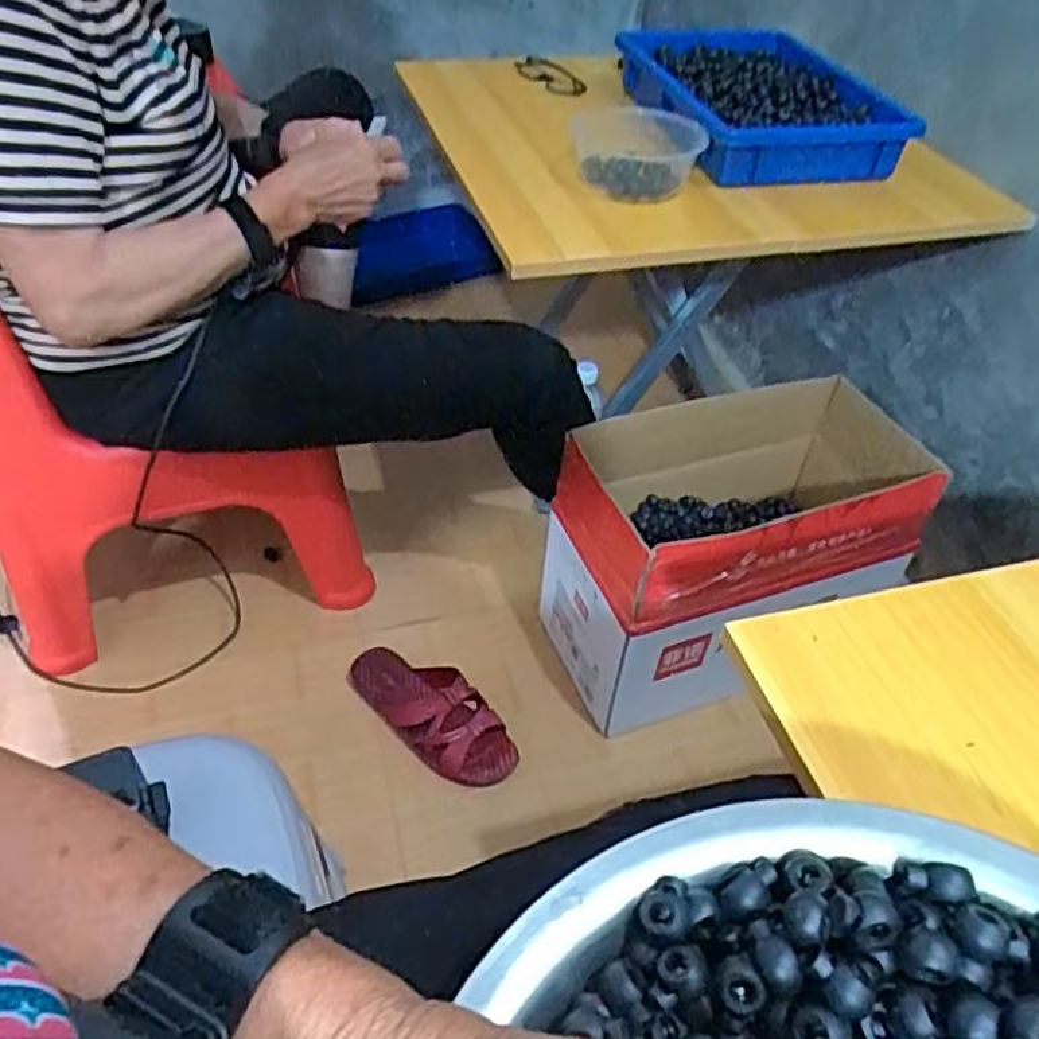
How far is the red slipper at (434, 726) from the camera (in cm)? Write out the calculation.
Opposite edges: (372, 648), (500, 782)
Real span across the line of sight ≈ 21.9 cm
Apparent span = √((500 − 372)² + (782 − 648)²) = 185 px
Focal length ≈ 840 px
Depth = focal length × real span ÷ apparent span = 840 × 21.9 ÷ 185 = 99.4 cm
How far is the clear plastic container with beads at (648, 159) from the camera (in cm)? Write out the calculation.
Opposite edges: (573, 141), (709, 141)
Real span across the line of sight ≈ 15.8 cm
Apparent span = 709 − 573 = 136 px
Depth = focal length × real span ÷ apparent span = 840 × 15.8 ÷ 136 = 97.6 cm
